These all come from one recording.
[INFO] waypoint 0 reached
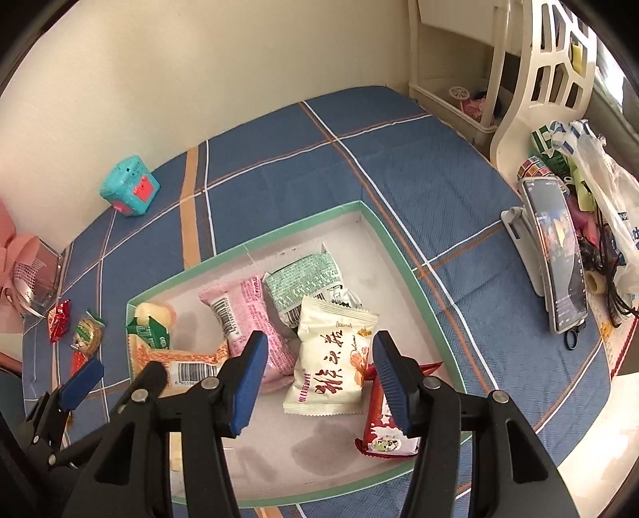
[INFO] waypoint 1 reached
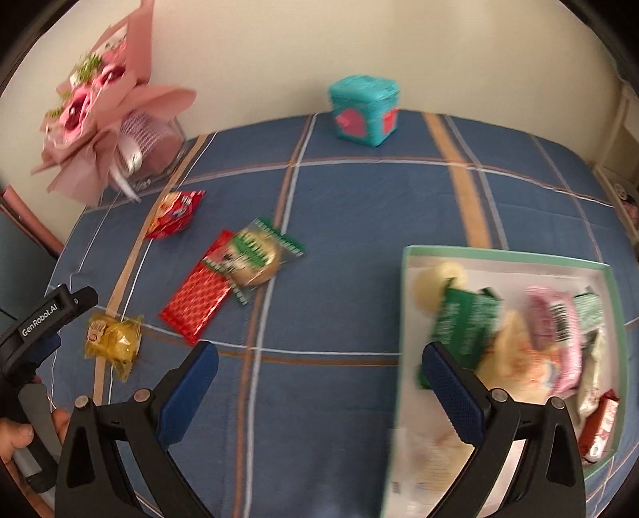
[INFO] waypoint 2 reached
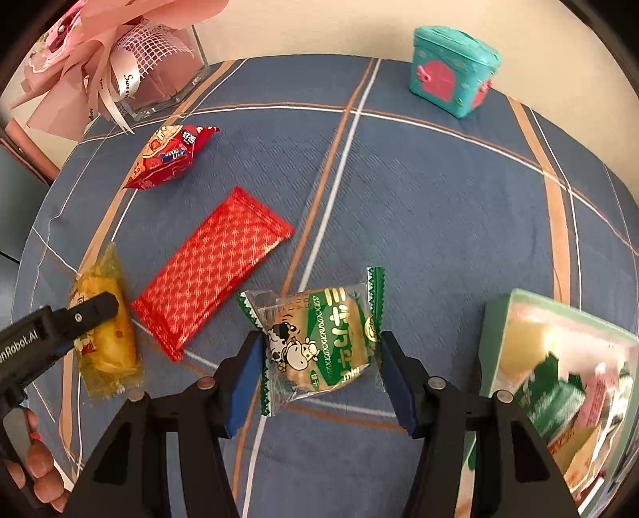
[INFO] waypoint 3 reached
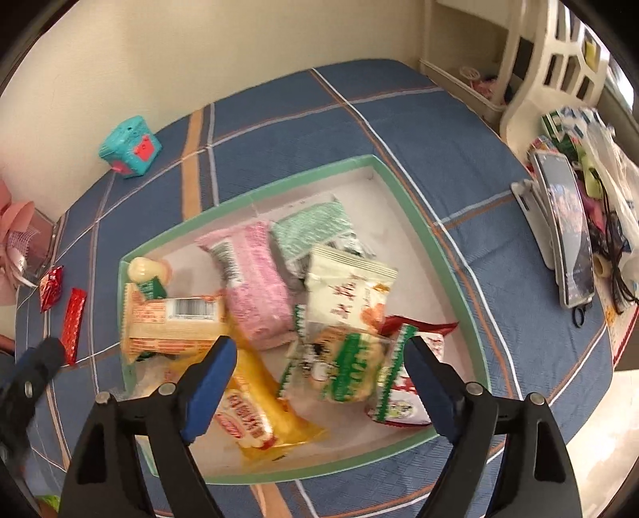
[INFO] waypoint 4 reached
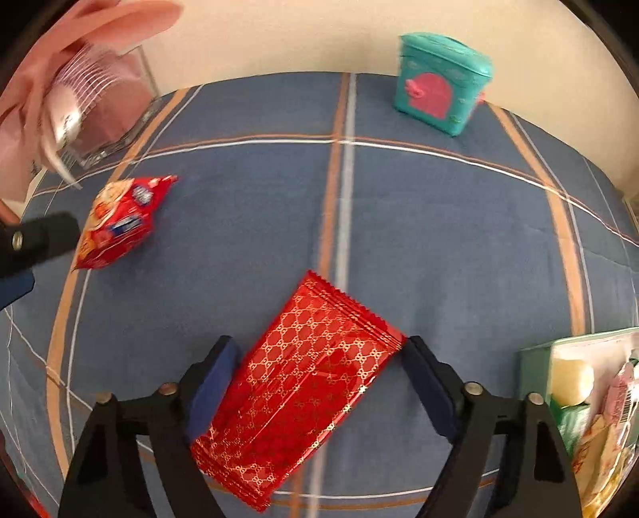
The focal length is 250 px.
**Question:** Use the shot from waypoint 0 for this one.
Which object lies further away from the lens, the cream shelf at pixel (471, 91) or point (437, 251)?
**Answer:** The cream shelf at pixel (471, 91)

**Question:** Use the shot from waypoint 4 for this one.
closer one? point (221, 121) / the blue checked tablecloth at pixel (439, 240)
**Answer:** The blue checked tablecloth at pixel (439, 240)

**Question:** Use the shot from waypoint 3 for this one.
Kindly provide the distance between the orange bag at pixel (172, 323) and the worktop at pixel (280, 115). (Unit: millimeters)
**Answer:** Approximately 303 mm

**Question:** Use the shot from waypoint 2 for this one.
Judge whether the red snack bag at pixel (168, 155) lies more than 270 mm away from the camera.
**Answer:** No

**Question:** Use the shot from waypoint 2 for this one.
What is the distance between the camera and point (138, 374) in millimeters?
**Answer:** Approximately 135 mm

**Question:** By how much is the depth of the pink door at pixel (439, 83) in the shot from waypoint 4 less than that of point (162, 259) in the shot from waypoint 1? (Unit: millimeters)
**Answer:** 128 mm

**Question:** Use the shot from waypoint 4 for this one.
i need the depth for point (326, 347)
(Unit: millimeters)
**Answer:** Approximately 105 mm

